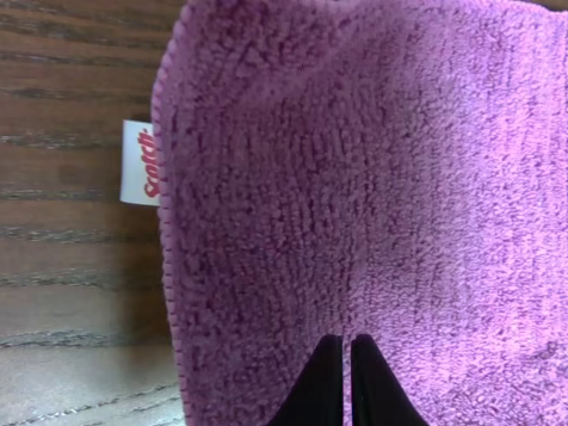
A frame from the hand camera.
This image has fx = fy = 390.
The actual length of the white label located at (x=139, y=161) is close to 2 cm.
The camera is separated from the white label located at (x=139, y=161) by 10 cm.
